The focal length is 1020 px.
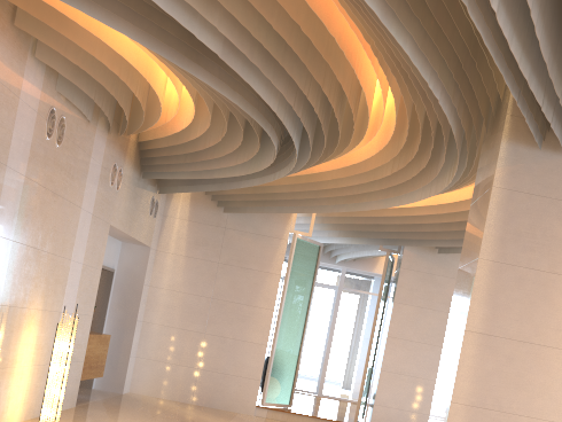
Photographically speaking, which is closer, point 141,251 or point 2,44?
point 2,44

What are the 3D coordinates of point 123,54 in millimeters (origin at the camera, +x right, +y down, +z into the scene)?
(-1523, -1500, 10439)

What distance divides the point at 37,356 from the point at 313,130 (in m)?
4.15

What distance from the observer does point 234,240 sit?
1861 centimetres

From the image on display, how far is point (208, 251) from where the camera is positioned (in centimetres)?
1861

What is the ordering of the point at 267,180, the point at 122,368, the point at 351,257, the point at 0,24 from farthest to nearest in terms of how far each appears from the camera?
the point at 351,257 → the point at 122,368 → the point at 267,180 → the point at 0,24

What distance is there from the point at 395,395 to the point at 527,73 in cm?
1188

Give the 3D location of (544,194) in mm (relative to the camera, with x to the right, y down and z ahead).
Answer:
(2245, -150, 8642)

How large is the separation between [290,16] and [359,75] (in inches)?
69.0

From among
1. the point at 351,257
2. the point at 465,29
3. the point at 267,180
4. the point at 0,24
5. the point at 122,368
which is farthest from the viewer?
the point at 351,257

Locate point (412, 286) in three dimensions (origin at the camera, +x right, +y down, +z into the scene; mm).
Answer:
(2346, 1329, 18112)

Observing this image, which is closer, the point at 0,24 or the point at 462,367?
the point at 462,367

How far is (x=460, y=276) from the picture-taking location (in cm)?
953

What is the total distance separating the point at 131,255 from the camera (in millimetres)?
18048

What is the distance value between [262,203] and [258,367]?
3.09 metres

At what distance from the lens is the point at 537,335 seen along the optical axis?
8.49m

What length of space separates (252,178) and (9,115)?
5.10 m

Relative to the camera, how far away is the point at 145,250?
18.1m

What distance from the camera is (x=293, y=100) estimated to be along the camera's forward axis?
9425 millimetres

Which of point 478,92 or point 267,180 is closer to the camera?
point 478,92

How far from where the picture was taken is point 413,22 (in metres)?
6.69

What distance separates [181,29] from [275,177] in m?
5.23

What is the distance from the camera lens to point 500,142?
28.6 feet
